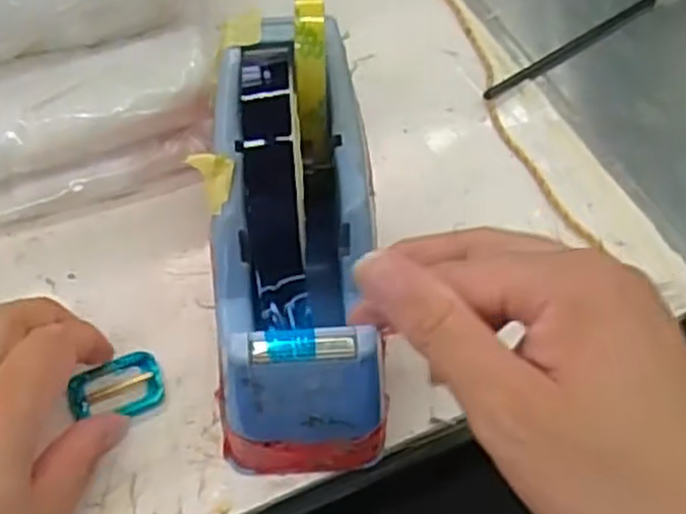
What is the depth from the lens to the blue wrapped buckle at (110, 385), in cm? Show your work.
Edge pixels: (68, 406), (162, 374)
True size across the line of sight ≈ 4.8 cm
Size in the image = sqrt((162 - 68)^2 + (406 - 374)^2) = 99 px
Focal length ≈ 800 px
Distance = focal length * true size / size in the image = 800 * 4.8 / 99 = 38.8 cm
